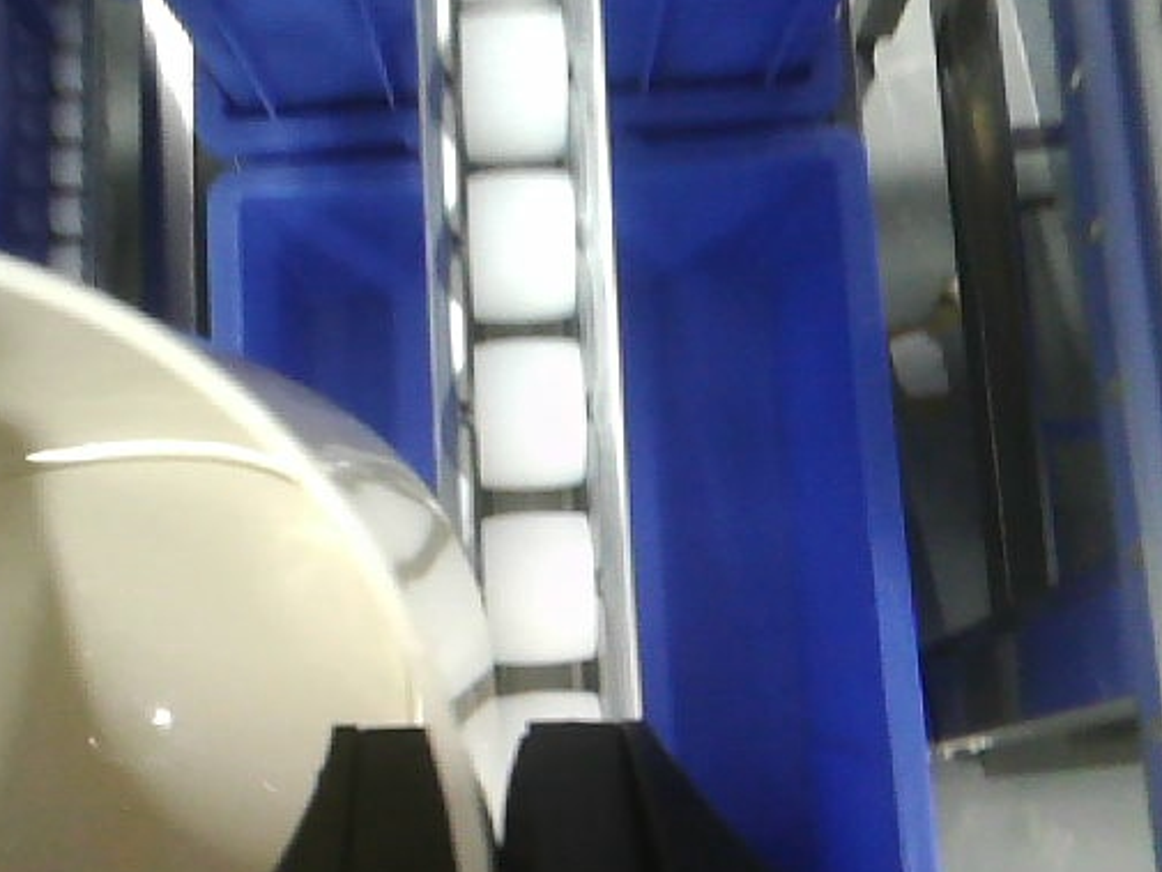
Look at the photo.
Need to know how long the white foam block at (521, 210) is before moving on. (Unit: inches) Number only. 1.2
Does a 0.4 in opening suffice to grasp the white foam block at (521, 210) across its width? Nope.
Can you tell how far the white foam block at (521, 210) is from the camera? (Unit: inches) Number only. 9.2
